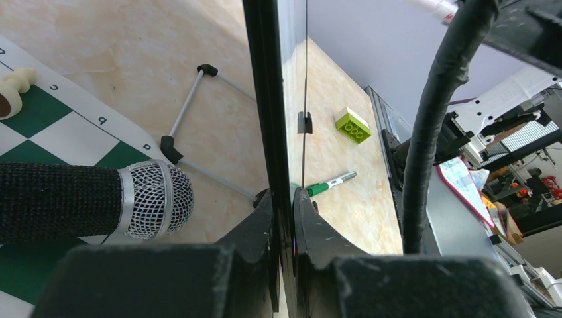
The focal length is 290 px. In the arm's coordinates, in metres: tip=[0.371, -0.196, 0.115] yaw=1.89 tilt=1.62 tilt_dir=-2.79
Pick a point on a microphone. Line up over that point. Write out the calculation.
Microphone: pixel (63, 201)
Going straight down, the gripper lands at: (198, 263)
Offset right in the picture ~ -0.090 m
Offset up in the picture ~ -0.008 m (measured in the arm's xy plane; from this camera angle, the point appears above the landing spot)
Picture right, in the arm's axes = (cos(yaw), sin(yaw)) = (cos(1.89), sin(1.89)) = (-0.314, 0.949)
Picture up, in the arm's axes = (-sin(yaw), cos(yaw)) = (-0.949, -0.314)
Move = offset right * picture right + offset up * picture up = -0.090 * (-0.314, 0.949) + (-0.008) * (-0.949, -0.314) = (0.036, -0.083) m
Target = tip + move = (0.371, -0.196) + (0.036, -0.083) = (0.407, -0.279) m
Length of the move = sqrt(0.036**2 + (-0.083)**2) = 0.090 m
Lined up to begin with (within 0.02 m)? 0.090 >= 0.02, so no
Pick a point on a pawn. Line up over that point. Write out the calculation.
Pawn: pixel (16, 83)
Going straight down, the gripper lands at: (198, 263)
Offset right in the picture ~ -0.149 m
Offset up in the picture ~ 0.069 m
Picture right, in the arm's axes = (cos(yaw), sin(yaw)) = (cos(1.89), sin(1.89)) = (-0.314, 0.949)
Picture up, in the arm's axes = (-sin(yaw), cos(yaw)) = (-0.949, -0.314)
Move = offset right * picture right + offset up * picture up = -0.149 * (-0.314, 0.949) + 0.069 * (-0.949, -0.314) = (-0.019, -0.163) m
Target = tip + move = (0.371, -0.196) + (-0.019, -0.163) = (0.352, -0.359) m
Length of the move = sqrt((-0.019)**2 + (-0.163)**2) = 0.164 m
Lined up to begin with (within 0.02 m)? 0.164 >= 0.02, so no
